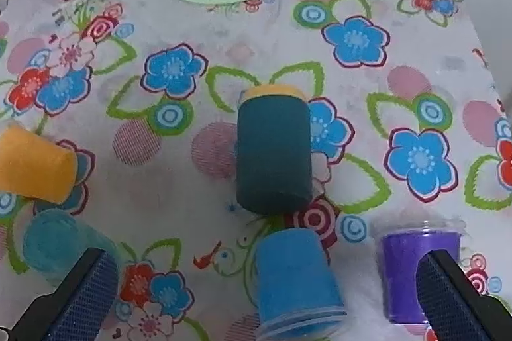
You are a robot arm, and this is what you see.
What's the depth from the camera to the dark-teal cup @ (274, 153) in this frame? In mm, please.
approximately 341 millimetres
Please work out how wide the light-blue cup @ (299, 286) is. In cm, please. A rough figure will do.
approximately 6 centimetres
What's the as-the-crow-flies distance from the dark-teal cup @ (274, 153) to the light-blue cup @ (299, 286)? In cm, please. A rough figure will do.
approximately 11 centimetres
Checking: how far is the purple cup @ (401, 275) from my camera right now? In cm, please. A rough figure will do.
approximately 29 centimetres
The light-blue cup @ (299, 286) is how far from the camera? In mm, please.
approximately 274 millimetres
